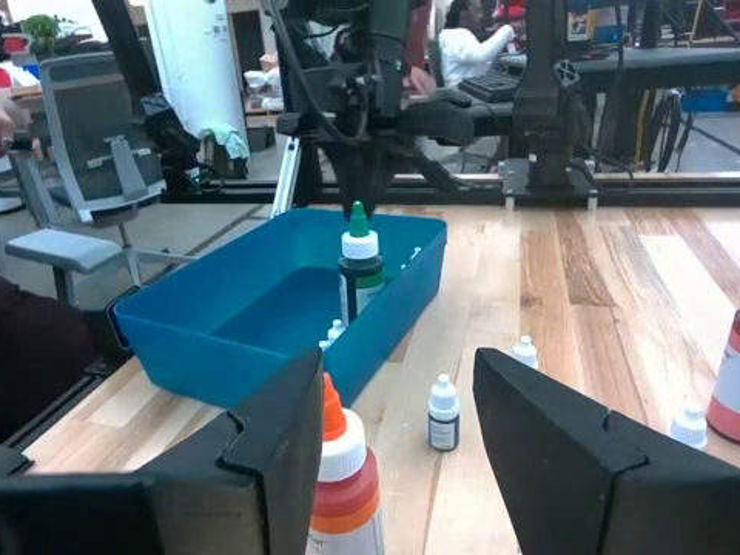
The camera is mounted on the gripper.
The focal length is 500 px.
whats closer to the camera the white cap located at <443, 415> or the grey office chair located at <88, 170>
white cap
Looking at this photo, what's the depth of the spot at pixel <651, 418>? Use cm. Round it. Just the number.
32
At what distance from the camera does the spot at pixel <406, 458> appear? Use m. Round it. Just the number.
0.31
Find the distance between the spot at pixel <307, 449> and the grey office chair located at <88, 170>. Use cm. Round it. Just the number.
161
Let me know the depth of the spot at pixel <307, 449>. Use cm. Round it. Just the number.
8
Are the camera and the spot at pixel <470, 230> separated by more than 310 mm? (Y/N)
Y
